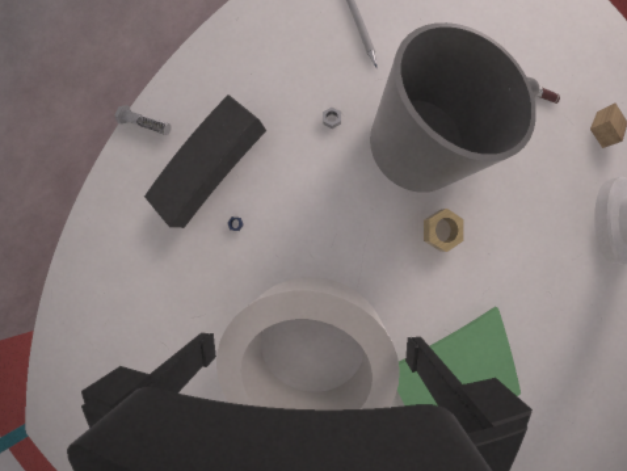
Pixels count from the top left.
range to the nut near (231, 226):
19.5 cm
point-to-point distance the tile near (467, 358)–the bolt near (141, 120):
32.6 cm
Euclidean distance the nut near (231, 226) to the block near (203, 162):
4.9 cm
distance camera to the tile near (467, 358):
17.9 cm
